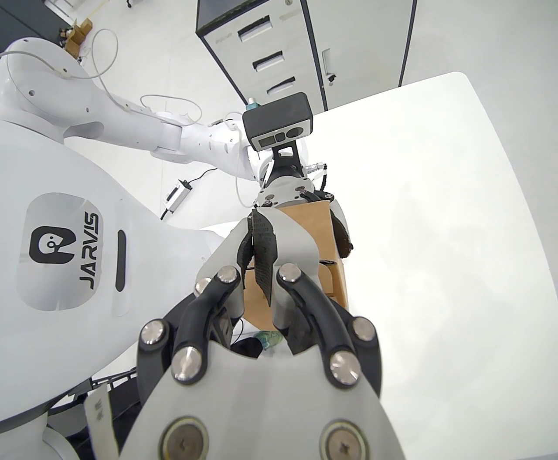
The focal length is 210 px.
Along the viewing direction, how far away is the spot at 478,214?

Somewhere near 491 millimetres.

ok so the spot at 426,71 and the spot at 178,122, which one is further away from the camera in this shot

I'd go with the spot at 426,71.

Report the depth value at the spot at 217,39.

I'd say 721 millimetres.

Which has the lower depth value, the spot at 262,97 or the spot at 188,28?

The spot at 262,97 is the nearer one.

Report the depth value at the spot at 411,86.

The spot at 411,86 sits about 612 millimetres away.

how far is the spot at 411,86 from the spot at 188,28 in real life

That's roughly 2654 millimetres.

